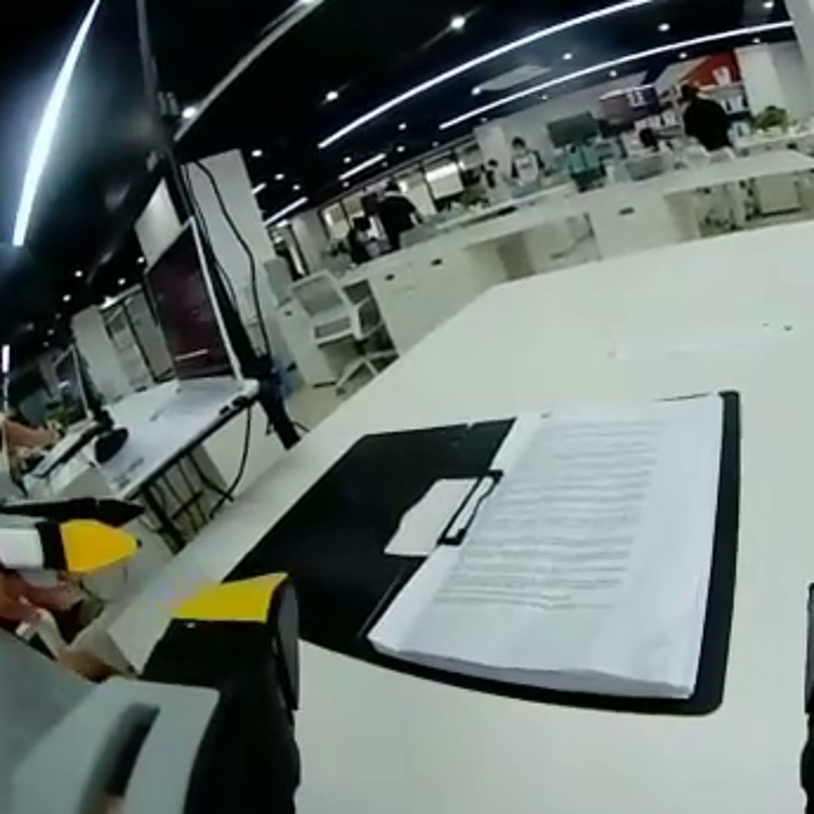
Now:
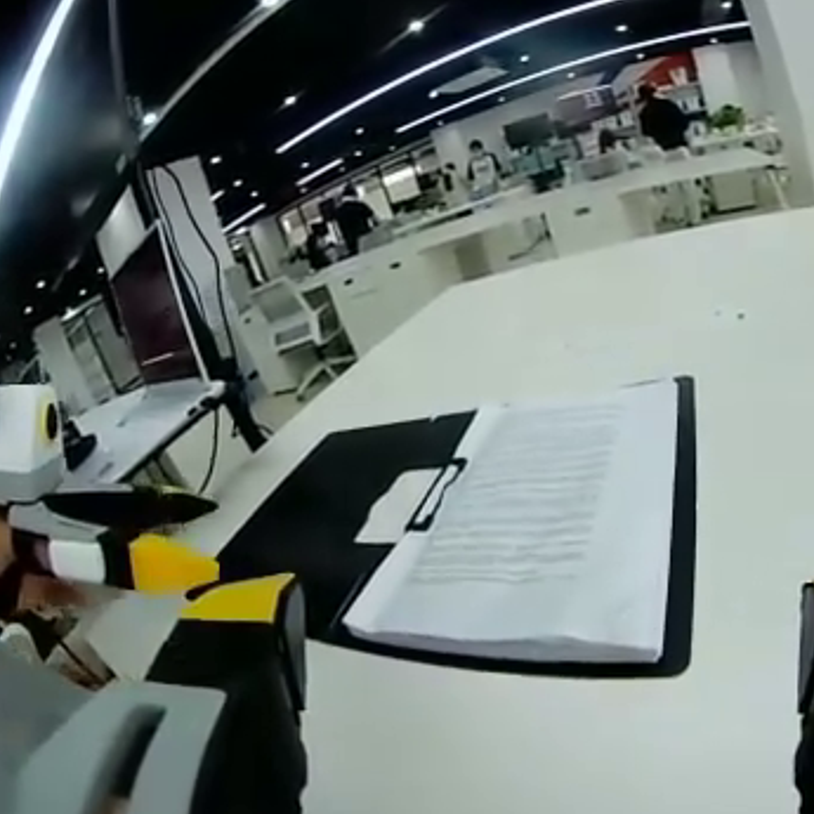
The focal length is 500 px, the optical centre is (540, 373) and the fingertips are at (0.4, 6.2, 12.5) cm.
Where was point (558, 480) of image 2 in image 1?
[596, 499]
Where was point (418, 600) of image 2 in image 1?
[447, 620]
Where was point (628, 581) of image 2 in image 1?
[664, 612]
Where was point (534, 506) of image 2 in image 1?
[570, 526]
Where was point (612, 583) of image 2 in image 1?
[647, 614]
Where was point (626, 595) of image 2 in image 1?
[660, 627]
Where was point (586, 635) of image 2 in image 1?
[617, 669]
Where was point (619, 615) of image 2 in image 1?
[652, 649]
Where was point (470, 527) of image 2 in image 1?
[503, 546]
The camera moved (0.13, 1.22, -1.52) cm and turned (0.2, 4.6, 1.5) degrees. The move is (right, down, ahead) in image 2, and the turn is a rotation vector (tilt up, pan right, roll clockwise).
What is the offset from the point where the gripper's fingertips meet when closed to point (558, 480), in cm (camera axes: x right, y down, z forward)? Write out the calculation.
Same point in image 1: (596, 499)
Lens distortion: too large to triangulate
Estimated depth ≈ 39.0 cm
Right of the camera ≈ 1.4 cm
Down from the camera ≈ 8.5 cm
From the fingertips = (right, down, depth) - fingertips = (1.4, 8.5, 39.0) - (0.4, 6.2, 12.5) = (1.0, 2.3, 26.5) cm
Would the fingertips close on that exact spot? no
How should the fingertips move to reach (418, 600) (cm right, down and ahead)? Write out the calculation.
Same point in image 1: (447, 620)
Lens distortion: too large to triangulate
Estimated depth ≈ 30.8 cm
Right of the camera ≈ -8.3 cm
Down from the camera ≈ 15.5 cm
From the fingertips = (right, down, depth) - fingertips = (-8.3, 15.5, 30.8) - (0.4, 6.2, 12.5) = (-8.7, 9.3, 18.3) cm
Would the fingertips close on that exact spot? no
